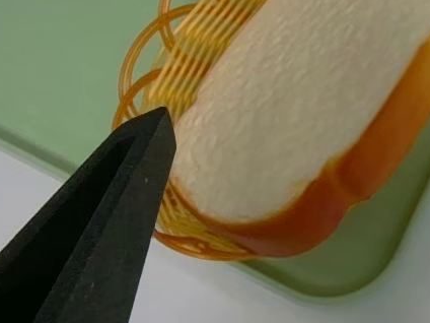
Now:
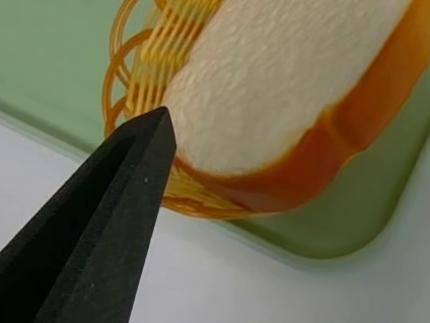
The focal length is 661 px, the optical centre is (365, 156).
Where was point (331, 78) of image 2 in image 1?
[335, 129]
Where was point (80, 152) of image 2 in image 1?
hidden
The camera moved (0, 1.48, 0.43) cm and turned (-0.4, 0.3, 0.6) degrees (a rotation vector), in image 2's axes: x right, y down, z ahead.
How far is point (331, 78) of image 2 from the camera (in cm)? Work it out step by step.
Match in image 1: (335, 129)
Lens distortion: small
Without the rotation = (335, 129) rotated by (0.4, -0.3, -0.6) degrees = (331, 125)
Disparity in y = 125 − 78 = 47 px
Pixels from centre = 125 − 156 = -31 px
Depth = (focal length × move down − pixels from centre × move ahead) ÷ disparity = (661 × 1.48 − (-31) × 0.43) ÷ 47 = (978.28 − (-13.33)) ÷ 47 = 991.61 ÷ 47 = 21.1 cm
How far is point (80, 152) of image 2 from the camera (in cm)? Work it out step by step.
Match in image 1: hidden, so can't triangulate
Depth by eye ≈ 30.2 cm
